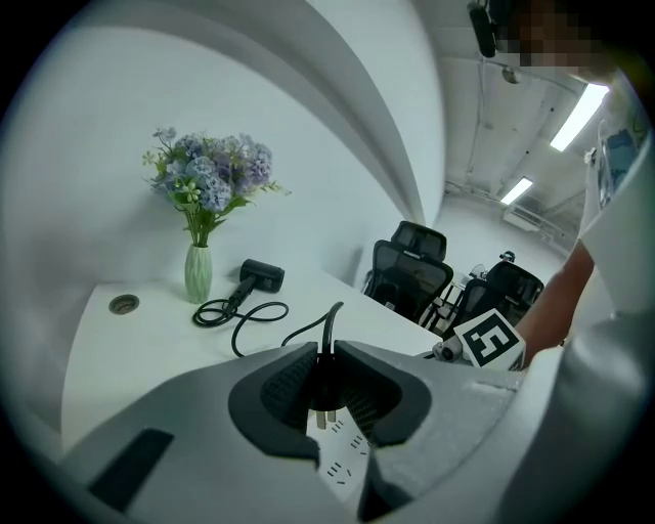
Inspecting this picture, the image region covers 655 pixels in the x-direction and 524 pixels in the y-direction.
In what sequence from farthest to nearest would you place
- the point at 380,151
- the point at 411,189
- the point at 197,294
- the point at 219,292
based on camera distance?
the point at 411,189 > the point at 380,151 > the point at 219,292 > the point at 197,294

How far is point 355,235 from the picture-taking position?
0.951 metres

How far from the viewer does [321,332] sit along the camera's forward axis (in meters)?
0.341

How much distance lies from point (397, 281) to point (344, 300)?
600 millimetres

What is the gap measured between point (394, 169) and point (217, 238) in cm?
112.8

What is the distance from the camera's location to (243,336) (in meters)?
0.252

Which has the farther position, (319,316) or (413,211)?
(413,211)

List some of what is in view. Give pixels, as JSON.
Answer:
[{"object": "black plug", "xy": [325, 385]}]

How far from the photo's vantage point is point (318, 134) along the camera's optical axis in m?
0.467

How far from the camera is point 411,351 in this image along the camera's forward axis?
0.353 m

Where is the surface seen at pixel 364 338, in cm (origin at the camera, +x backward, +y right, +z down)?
(-36.3, 9.4, 19.6)

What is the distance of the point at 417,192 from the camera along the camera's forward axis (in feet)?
3.858

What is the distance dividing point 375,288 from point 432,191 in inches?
69.73

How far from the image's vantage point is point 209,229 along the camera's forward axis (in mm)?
252

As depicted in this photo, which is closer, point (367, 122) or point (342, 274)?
point (367, 122)

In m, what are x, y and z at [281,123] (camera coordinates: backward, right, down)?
(-0.359, -0.136, -0.411)

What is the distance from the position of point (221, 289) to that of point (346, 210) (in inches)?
25.84

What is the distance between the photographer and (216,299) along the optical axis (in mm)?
315
